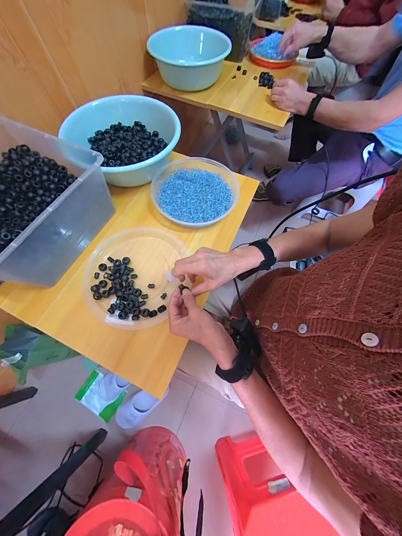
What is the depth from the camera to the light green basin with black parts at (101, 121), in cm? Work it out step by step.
Opposite edges: (75, 109), (152, 180)
Physical size parallel to the image plane ≈ 29.2 cm
Size in pixels = √((152 - 75)² + (180 - 109)²) = 105 px
Focal length ≈ 180 px
Depth = focal length · physical size / size in pixels = 180 · 29.2 / 105 = 50.1 cm
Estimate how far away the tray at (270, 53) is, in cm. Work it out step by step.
Opposite edges: (249, 52), (297, 53)
Physical size parallel to the image plane ≈ 21.2 cm
Size in pixels = √((297 - 249)² + (53 - 52)²) = 48 px
Depth = focal length · physical size / size in pixels = 180 · 21.2 / 48 = 79.5 cm
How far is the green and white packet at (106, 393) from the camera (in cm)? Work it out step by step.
Opposite edges: (116, 375), (91, 411)
Physical size parallel to the image plane ≈ 18.5 cm
Size in pixels = √((116 - 91)² + (411 - 375)²) = 44 px
Depth = focal length · physical size / size in pixels = 180 · 18.5 / 44 = 75.7 cm
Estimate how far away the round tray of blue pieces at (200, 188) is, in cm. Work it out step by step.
Opposite edges: (150, 192), (239, 192)
Physical size parallel to the image plane ≈ 24.5 cm
Size in pixels = 239 - 150 = 89 px
Depth = focal length · physical size / size in pixels = 180 · 24.5 / 89 = 49.6 cm
